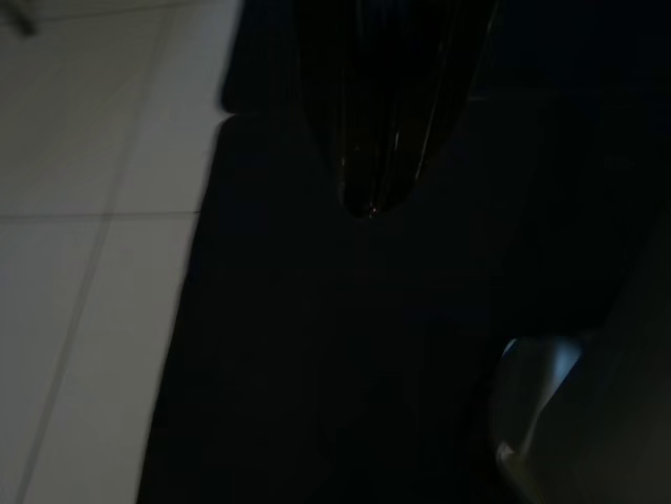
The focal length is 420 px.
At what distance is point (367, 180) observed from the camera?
0.082 m

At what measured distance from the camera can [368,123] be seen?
7.1 cm

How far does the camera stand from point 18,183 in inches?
31.71

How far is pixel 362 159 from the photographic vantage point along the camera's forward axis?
0.078 meters

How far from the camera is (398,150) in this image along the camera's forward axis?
0.249 feet

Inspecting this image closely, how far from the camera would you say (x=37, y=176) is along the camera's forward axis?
80.4cm

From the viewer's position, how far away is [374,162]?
3.07 inches

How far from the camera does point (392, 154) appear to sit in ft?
0.252

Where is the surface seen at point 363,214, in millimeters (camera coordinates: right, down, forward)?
(6, -10, 97)

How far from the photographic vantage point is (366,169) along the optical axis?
0.080 m

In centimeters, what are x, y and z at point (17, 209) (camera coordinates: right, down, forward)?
(-61.8, -9.6, 79.9)
